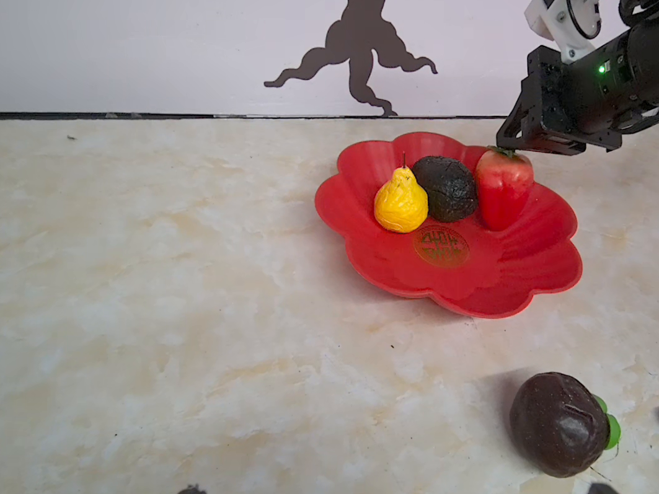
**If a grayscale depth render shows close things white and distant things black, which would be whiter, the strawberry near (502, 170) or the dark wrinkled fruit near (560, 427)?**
The dark wrinkled fruit

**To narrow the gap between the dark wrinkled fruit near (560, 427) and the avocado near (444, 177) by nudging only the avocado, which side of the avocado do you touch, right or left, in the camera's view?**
Left

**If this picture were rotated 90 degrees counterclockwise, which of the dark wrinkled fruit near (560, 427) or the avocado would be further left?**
The avocado

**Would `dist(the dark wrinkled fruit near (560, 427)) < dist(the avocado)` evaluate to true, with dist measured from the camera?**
Yes

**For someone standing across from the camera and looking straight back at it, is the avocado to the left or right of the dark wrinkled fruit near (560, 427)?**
Right

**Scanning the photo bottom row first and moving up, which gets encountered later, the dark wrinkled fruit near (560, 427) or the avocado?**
The avocado

